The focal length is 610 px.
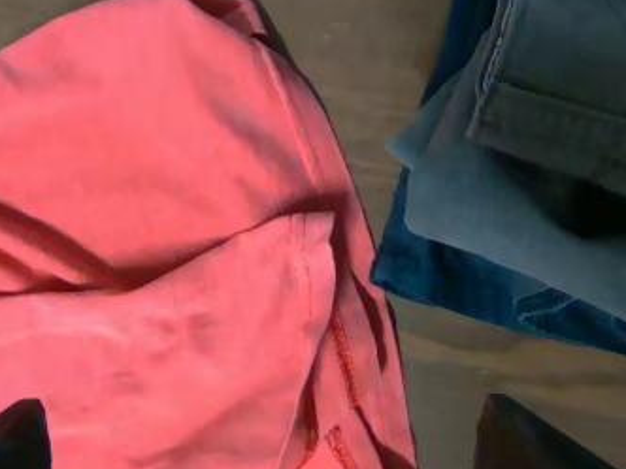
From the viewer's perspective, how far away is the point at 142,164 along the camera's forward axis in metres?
0.289

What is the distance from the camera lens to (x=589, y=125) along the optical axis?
0.546ft

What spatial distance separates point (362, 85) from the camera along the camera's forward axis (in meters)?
0.283

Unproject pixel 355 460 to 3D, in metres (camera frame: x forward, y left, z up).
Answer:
(0.283, -0.019, -0.103)

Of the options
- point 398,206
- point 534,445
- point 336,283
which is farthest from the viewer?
point 336,283

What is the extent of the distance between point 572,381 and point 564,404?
0.011 metres

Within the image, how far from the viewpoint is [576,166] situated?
0.174 meters

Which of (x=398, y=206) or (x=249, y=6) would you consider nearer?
(x=398, y=206)

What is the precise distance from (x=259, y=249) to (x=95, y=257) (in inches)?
3.26

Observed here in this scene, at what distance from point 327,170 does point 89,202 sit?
116mm

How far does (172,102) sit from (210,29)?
0.039m

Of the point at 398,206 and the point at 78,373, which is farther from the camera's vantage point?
the point at 78,373

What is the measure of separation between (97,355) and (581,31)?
240 mm

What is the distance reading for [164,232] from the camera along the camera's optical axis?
0.946ft

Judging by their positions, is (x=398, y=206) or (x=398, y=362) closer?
(x=398, y=206)

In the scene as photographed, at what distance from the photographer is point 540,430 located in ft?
0.269

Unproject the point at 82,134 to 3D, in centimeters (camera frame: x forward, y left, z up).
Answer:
(29.0, 11.4, 4.9)

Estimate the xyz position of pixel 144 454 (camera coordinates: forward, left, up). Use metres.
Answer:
(0.289, 0.081, -0.106)

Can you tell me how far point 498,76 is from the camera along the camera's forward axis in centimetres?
16.9

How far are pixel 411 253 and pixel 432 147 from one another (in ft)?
0.195

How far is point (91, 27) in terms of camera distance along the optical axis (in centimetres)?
28.2

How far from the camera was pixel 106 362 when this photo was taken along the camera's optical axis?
0.944 feet

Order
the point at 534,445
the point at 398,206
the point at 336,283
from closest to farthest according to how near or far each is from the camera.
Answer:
the point at 534,445 < the point at 398,206 < the point at 336,283
